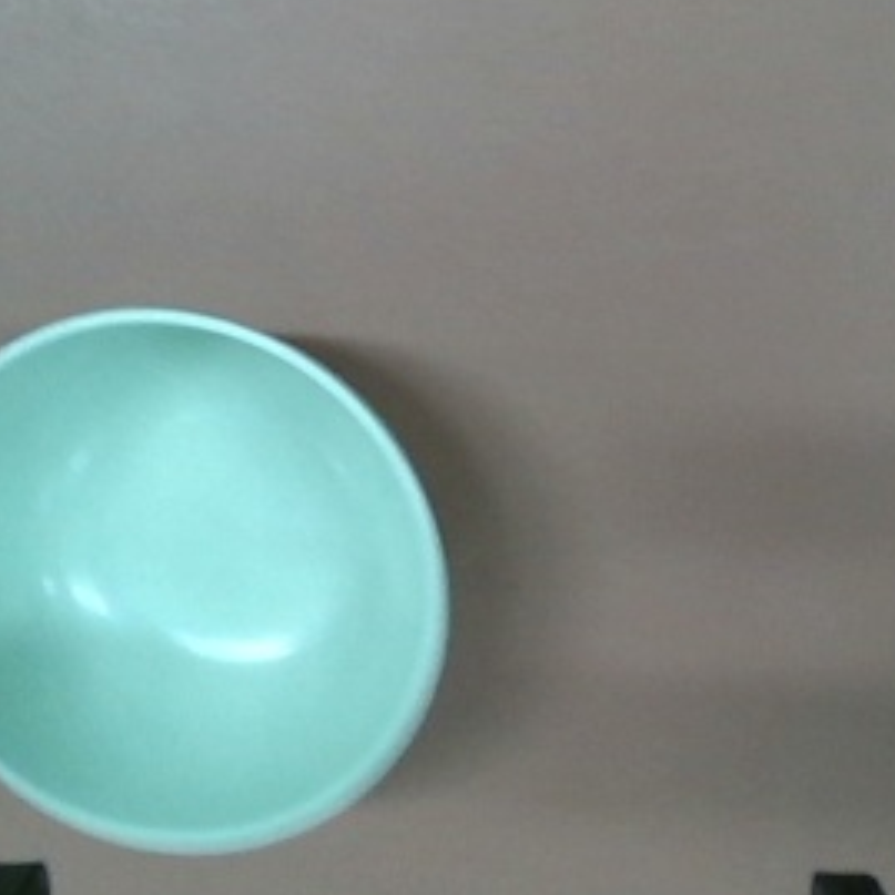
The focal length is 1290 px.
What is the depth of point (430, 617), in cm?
31.3
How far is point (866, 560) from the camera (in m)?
0.348
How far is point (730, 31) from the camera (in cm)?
32.4
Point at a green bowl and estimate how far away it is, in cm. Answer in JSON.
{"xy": [168, 567], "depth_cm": 36.1}
